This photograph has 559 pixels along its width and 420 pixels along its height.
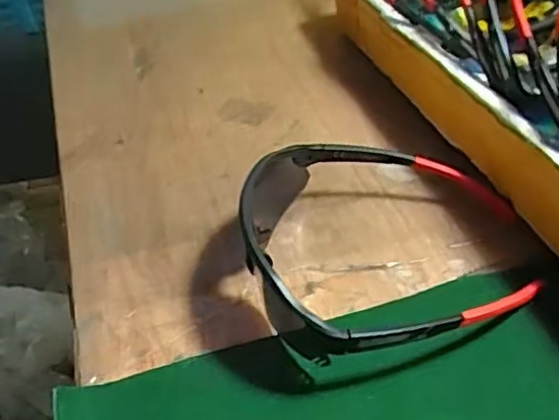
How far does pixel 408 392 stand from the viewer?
0.310 m

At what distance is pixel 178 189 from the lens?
17.56 inches

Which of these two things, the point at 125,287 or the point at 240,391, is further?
the point at 125,287

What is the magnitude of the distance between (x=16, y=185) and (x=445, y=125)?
0.936 metres

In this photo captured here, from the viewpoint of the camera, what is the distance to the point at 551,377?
1.025 feet

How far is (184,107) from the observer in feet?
1.689

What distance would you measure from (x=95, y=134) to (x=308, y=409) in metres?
0.290

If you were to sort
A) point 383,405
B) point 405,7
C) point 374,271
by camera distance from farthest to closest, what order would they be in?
point 405,7
point 374,271
point 383,405

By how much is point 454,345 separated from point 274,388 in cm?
9.7

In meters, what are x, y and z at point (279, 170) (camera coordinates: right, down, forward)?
(0.000, -0.025, 0.398)

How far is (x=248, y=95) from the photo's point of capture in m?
0.517

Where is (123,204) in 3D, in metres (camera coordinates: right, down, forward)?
(-0.109, -0.004, 0.439)

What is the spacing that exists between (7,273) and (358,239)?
86.5 centimetres

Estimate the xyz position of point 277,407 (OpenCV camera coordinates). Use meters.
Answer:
(-0.001, 0.098, 0.313)

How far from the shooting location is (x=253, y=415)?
1.019 feet

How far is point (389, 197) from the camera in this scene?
0.422m

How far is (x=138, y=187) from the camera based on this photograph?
45.3cm

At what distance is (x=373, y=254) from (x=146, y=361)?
0.146 m

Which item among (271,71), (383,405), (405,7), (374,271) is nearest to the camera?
(383,405)

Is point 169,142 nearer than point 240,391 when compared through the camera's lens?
No

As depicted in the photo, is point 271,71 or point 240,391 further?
point 271,71

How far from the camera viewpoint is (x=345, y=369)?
323 millimetres

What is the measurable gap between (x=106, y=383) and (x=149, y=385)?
0.076 ft
